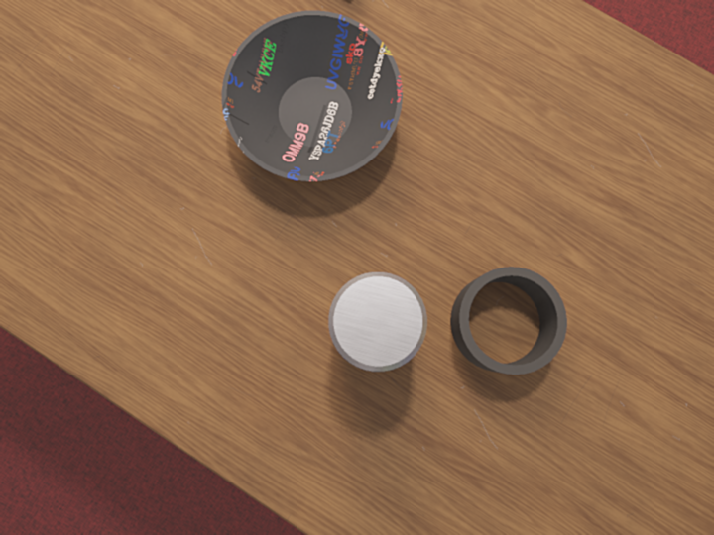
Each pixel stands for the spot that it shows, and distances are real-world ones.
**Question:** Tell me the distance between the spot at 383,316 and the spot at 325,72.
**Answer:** 26.7 cm

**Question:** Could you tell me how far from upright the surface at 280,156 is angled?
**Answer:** 47°

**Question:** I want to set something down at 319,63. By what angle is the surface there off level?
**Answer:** 40°

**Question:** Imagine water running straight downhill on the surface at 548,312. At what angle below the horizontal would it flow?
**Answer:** 90°

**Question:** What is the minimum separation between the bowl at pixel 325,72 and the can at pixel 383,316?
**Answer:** 9.6 cm

